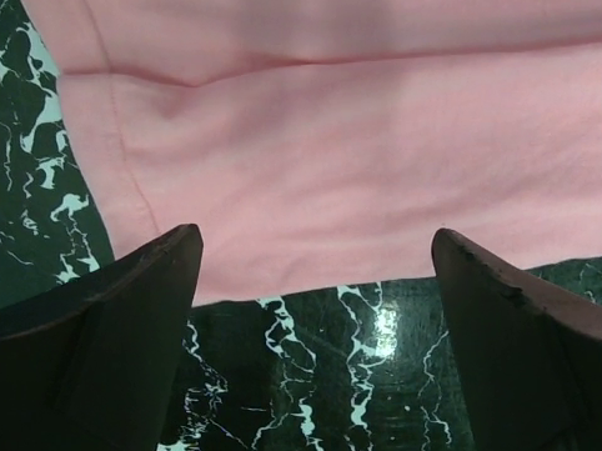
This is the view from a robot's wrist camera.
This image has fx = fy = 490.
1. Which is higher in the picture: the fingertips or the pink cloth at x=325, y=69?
the pink cloth at x=325, y=69
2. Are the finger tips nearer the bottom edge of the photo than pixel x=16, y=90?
yes
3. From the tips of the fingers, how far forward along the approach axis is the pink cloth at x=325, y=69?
0.088 m
